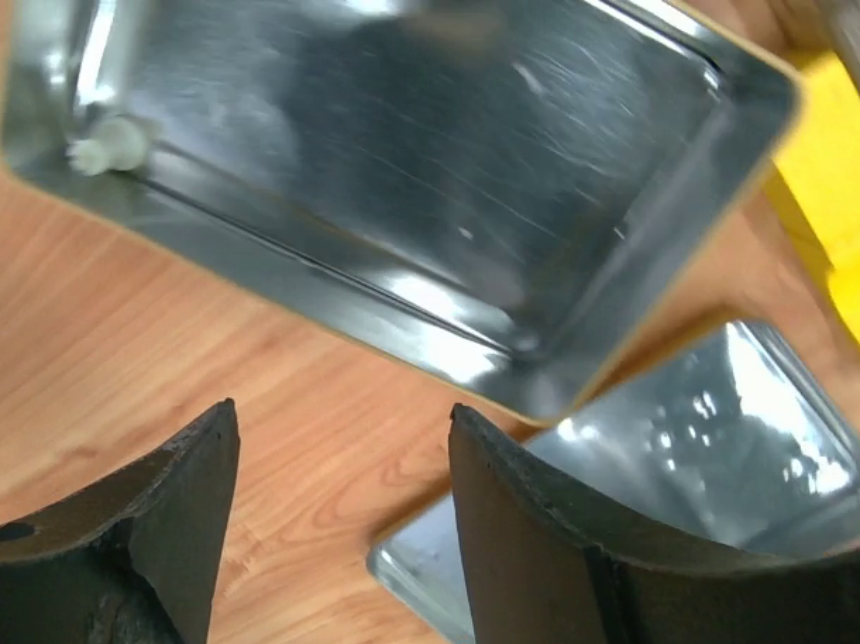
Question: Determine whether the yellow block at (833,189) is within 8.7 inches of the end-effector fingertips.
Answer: yes

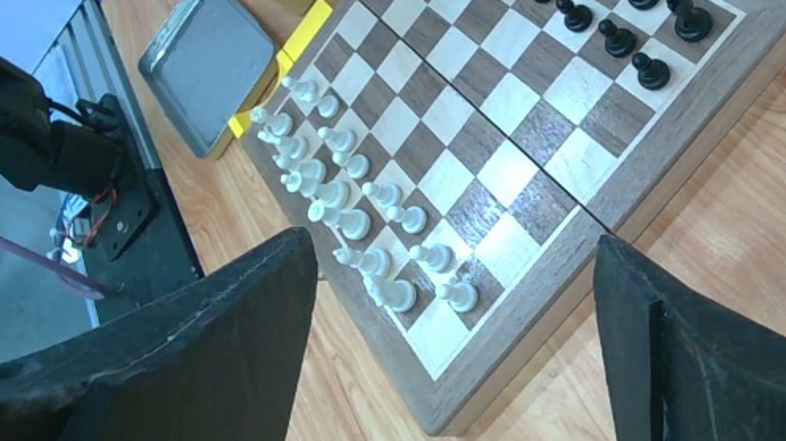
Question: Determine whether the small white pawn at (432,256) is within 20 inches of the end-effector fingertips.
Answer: yes

